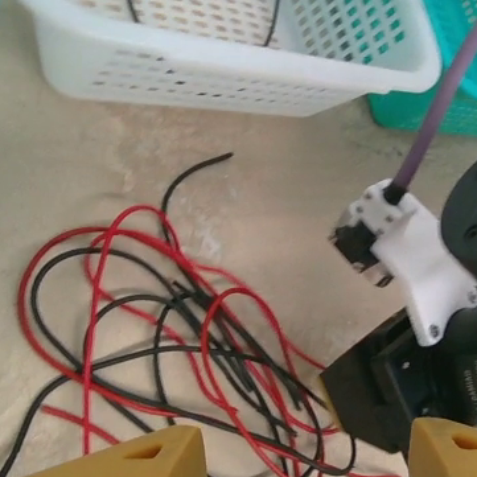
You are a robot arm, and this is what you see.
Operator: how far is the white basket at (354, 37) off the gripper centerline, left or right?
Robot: right 3.8 cm
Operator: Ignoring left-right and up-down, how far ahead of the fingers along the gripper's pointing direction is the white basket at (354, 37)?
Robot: 34.4 cm
